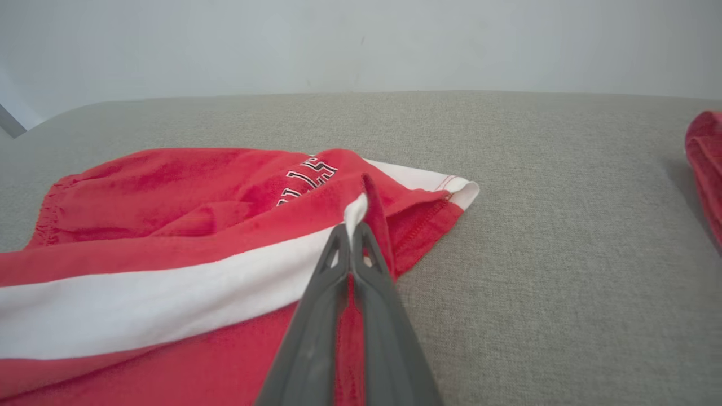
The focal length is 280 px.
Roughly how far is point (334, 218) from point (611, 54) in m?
0.52

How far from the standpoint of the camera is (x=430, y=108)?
0.27m

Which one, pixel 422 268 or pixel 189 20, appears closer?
pixel 422 268

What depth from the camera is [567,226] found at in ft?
0.51

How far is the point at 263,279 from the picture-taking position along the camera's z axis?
122mm

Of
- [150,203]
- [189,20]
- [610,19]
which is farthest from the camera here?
[189,20]

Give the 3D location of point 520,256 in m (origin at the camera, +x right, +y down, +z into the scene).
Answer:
(0.087, 0.017, 0.146)

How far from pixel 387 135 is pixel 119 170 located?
0.658 ft

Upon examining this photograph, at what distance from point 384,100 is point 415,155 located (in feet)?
0.38

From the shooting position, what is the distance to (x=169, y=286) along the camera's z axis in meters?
0.12

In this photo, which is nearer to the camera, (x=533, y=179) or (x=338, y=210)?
(x=338, y=210)

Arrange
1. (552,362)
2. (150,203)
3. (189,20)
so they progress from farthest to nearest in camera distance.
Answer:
1. (189,20)
2. (150,203)
3. (552,362)

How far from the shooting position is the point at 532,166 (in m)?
0.19

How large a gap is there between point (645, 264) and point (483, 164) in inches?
4.17

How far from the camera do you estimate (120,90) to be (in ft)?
2.14

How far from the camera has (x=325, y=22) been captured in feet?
1.48

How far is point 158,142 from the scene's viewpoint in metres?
0.26

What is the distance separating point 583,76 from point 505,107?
0.28m

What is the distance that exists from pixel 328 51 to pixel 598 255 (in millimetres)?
498

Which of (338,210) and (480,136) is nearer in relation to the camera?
(338,210)

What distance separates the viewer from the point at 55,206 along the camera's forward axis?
0.17m

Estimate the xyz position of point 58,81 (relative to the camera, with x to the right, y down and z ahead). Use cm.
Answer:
(-78.5, -37.4, 67.9)

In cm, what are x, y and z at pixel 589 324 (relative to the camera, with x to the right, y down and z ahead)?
(10.6, 4.6, 12.2)
